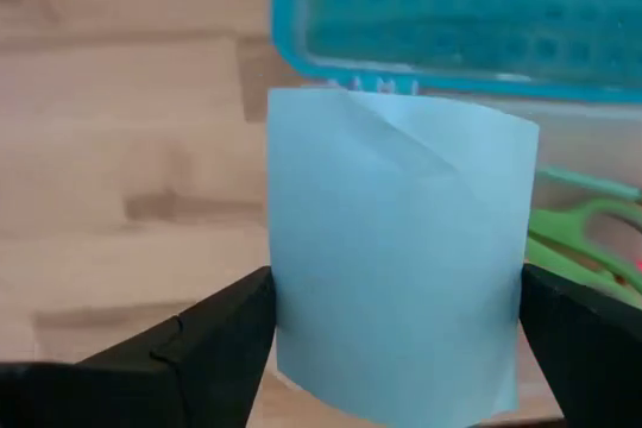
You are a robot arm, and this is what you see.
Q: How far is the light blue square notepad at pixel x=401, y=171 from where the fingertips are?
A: 0.041 meters.
